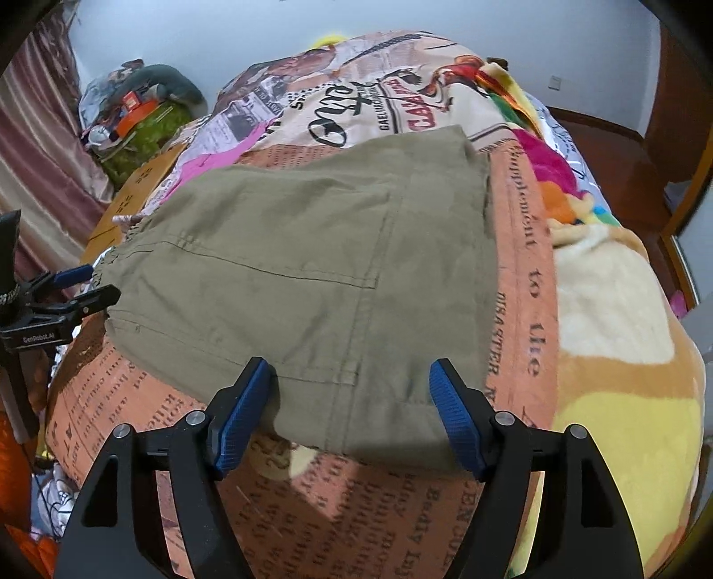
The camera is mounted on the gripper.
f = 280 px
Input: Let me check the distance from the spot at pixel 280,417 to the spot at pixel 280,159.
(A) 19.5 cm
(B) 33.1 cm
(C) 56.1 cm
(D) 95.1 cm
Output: B
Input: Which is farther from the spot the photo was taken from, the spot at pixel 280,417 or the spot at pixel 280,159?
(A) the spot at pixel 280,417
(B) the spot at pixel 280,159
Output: B
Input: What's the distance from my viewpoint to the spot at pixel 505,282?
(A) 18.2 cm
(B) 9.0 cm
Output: A
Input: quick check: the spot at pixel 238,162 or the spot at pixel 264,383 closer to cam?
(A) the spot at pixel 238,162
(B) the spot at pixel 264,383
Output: B
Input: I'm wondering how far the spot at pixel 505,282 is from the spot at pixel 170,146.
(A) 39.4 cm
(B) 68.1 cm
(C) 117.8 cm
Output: C
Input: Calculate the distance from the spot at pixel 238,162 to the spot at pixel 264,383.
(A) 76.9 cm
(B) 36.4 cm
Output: B
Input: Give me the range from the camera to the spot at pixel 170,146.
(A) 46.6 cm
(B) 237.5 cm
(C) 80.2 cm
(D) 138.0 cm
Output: C
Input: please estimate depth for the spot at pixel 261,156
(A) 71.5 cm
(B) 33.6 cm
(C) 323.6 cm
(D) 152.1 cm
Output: B
